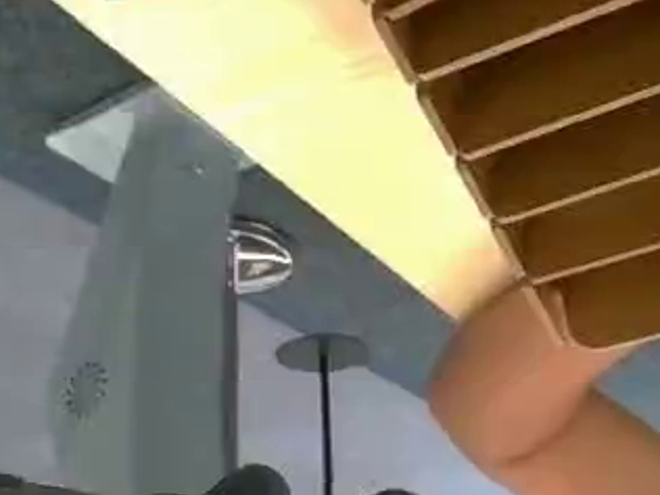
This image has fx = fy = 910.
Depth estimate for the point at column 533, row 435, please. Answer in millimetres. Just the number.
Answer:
585
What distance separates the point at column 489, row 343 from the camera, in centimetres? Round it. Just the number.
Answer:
58
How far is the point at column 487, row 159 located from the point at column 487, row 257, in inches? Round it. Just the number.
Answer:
11
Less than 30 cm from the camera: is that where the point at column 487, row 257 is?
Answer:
Nope
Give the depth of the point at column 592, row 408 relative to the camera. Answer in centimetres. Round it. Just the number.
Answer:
61
